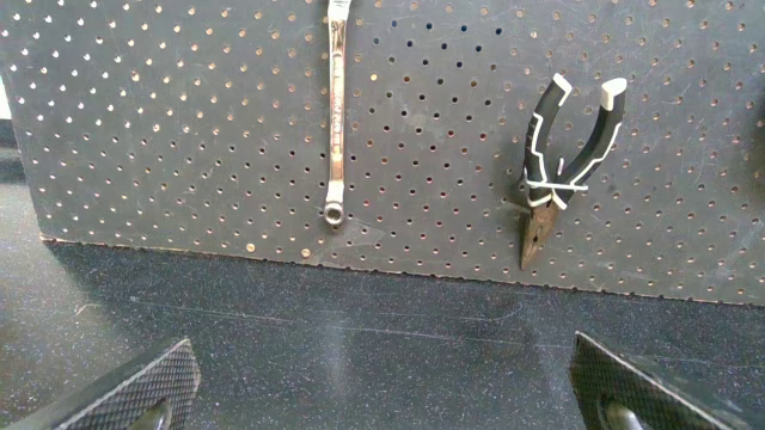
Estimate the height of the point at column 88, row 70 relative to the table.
It's 0.16 meters up.
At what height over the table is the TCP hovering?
I'd estimate 0.15 meters.
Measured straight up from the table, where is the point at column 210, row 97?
Its height is 0.14 meters.
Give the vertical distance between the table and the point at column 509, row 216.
Its height is 0.06 meters.
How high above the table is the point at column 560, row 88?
Its height is 0.18 meters.
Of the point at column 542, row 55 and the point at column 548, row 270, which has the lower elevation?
It's the point at column 548, row 270.
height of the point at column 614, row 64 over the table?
It's 0.19 meters up.
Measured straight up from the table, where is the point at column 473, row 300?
Its height is 0.00 meters.
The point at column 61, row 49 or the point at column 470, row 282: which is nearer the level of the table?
The point at column 470, row 282 is lower.
